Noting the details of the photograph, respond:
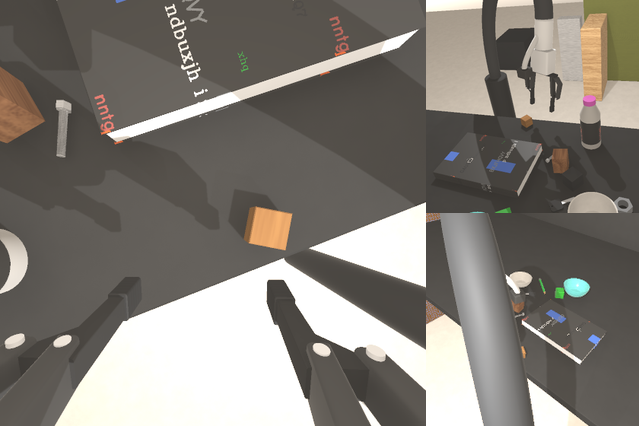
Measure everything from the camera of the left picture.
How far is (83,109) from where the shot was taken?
175 millimetres

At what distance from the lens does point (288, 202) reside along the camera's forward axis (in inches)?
6.88

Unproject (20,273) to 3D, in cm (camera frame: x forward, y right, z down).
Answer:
(16.8, -14.4, 4.4)

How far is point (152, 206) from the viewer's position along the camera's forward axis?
0.572 feet

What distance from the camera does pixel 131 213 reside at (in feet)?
0.571

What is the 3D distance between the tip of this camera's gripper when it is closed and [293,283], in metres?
0.927

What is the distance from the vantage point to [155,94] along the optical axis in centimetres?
15.3

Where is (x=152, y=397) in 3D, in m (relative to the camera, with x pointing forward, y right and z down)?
(0.930, -0.250, 0.761)

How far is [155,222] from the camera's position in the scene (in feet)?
0.571

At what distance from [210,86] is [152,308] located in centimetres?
16.7

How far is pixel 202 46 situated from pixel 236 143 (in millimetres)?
69

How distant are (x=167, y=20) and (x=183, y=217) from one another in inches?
5.36

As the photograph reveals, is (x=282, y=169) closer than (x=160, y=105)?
No

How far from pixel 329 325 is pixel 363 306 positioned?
0.598 meters

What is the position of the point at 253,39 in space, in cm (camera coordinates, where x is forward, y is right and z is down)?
(15.4, 2.8, -11.8)

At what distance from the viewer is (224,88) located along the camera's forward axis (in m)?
0.153

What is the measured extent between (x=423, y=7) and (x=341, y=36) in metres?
0.091

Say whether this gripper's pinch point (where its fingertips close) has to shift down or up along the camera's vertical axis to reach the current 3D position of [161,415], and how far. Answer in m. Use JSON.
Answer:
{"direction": "down", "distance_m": 0.794}

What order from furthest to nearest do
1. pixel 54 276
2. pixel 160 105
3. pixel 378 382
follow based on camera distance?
pixel 54 276 → pixel 160 105 → pixel 378 382

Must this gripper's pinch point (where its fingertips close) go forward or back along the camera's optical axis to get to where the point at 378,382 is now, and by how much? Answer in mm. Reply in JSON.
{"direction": "back", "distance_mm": 56}

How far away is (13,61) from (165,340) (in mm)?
997

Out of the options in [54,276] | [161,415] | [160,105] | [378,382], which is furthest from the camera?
[161,415]

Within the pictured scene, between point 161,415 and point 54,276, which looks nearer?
point 54,276

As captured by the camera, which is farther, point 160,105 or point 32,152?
point 32,152

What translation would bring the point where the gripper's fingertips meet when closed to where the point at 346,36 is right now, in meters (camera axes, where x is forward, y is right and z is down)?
(0.039, 0.096, -0.160)

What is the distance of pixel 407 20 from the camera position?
155 millimetres

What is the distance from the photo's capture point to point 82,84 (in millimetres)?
175
